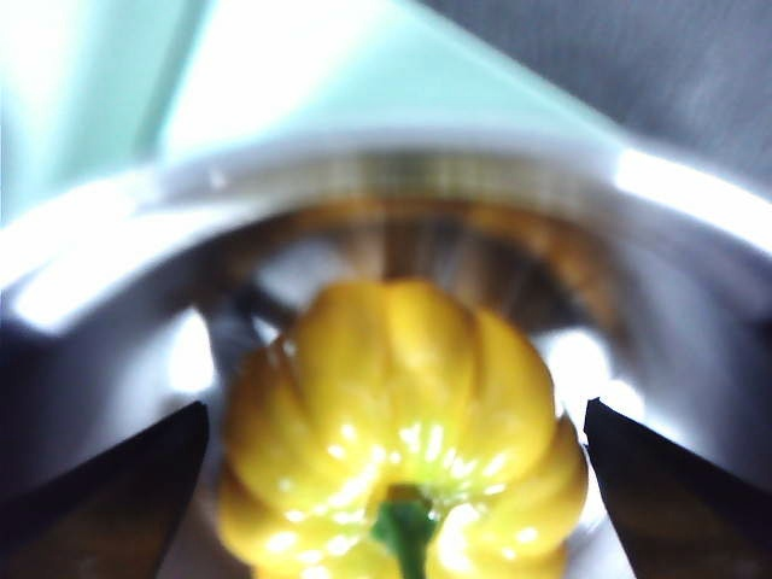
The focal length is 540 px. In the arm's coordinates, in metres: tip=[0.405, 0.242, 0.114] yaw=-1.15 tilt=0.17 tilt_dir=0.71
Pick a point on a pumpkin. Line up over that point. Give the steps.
Pumpkin: at (404, 422)
Spot straight below the gripper: (400, 418)
Gap right in the image ~ 0.001 m
Gap up in the image ~ 0.013 m
Image right, in the arm's axes = (cos(yaw), sin(yaw)) = (cos(-1.15), sin(-1.15)) = (0.408, -0.913)
Image up, in the arm's axes = (-sin(yaw), cos(yaw)) = (0.913, 0.408)
Move = gap right * image right + gap up * image up = 0.001 * (0.408, -0.913) + 0.013 * (0.913, 0.408) = (0.012, 0.004) m
New position = tip + move = (0.405, 0.242) + (0.012, 0.004) = (0.417, 0.246) m
Distance to move = sqrt(0.012**2 + 0.004**2) = 0.013 m
Lined up before moving (within 0.02 m)? 0.013 < 0.02, so yes
